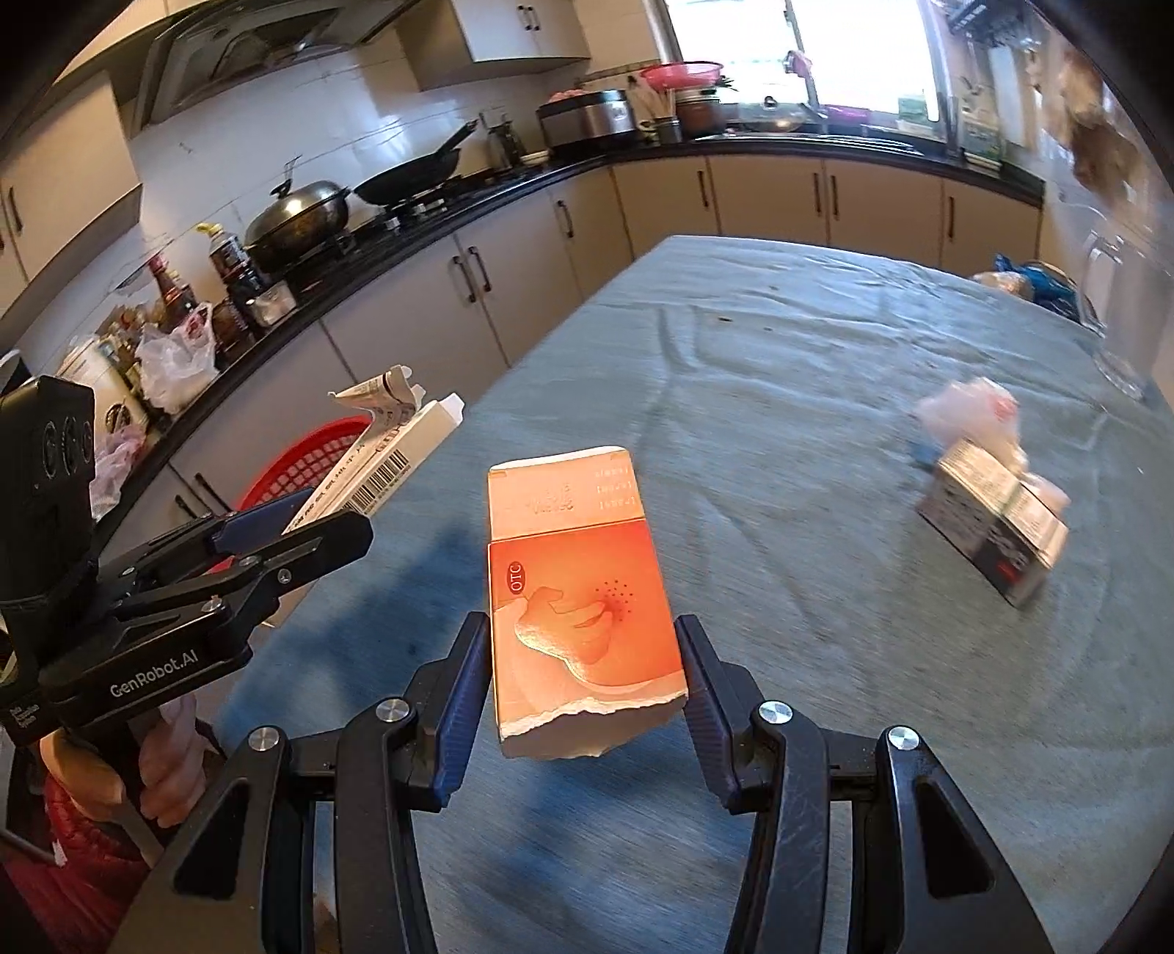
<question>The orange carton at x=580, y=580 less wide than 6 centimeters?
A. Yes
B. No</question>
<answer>A</answer>
